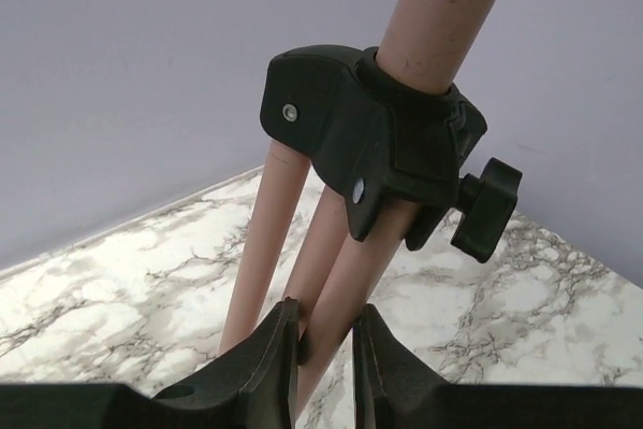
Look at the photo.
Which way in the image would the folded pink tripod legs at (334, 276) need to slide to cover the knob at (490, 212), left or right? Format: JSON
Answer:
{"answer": "right"}
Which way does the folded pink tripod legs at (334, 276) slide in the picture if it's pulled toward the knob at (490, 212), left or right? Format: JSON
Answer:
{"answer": "right"}
